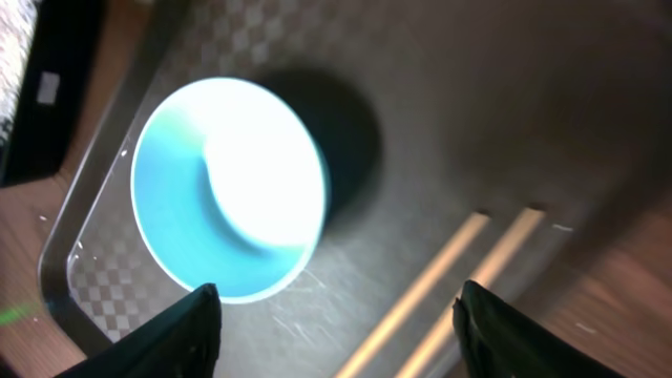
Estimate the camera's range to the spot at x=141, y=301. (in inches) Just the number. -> 10.3
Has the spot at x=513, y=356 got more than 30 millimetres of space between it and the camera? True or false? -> True.
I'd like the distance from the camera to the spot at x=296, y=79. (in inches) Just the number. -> 8.2
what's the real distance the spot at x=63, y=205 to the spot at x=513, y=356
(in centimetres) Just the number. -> 32.8
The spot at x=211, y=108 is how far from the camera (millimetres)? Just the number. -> 202
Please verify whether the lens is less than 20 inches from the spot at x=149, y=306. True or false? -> True.
